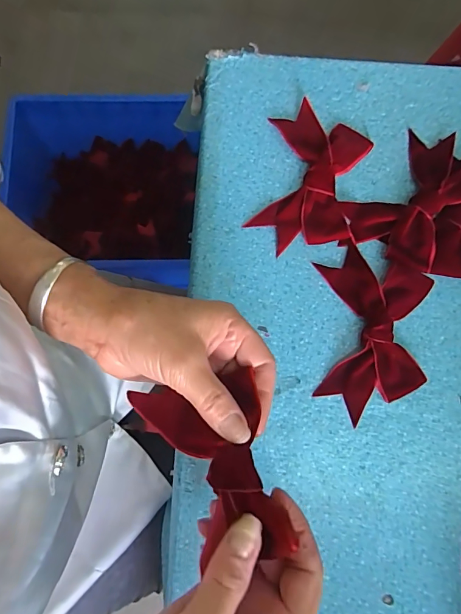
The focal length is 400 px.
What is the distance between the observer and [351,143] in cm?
37.1

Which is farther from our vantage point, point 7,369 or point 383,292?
point 383,292

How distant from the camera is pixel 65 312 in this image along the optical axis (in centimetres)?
25.6

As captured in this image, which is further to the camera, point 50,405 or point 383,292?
point 383,292

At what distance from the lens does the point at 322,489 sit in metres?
0.323

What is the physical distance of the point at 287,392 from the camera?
1.105 feet

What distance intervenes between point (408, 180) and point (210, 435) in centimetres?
29.4

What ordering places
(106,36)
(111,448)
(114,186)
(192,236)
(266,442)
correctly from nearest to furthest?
(266,442) → (192,236) → (111,448) → (114,186) → (106,36)

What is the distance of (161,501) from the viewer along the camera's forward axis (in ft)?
1.251

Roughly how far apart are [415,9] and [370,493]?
5.779ft

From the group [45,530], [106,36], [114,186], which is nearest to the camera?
[45,530]

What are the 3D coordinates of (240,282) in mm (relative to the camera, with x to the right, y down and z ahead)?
(9, -22, 353)

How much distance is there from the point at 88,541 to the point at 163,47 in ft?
4.292

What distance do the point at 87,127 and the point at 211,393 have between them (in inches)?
39.08

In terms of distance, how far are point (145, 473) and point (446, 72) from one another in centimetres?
49.4

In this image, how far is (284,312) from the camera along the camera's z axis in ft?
1.149

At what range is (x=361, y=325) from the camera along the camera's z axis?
13.73 inches

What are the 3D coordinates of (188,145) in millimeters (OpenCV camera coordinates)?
(-109, -421, 1047)

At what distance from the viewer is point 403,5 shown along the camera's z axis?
1446mm

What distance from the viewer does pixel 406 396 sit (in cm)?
33.6

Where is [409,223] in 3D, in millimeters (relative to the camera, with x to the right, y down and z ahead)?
(159, -74, 356)

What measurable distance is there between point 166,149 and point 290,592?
1.048m

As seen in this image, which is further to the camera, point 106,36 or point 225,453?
point 106,36
